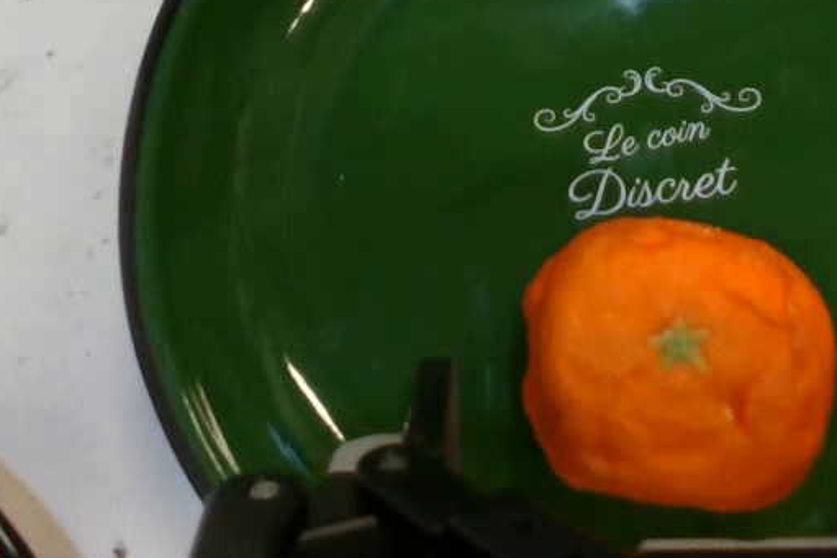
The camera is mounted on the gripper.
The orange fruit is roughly 5.8 cm across.
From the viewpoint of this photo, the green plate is 24.5 cm away.
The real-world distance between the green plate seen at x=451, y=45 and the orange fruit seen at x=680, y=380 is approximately 10.5 cm.
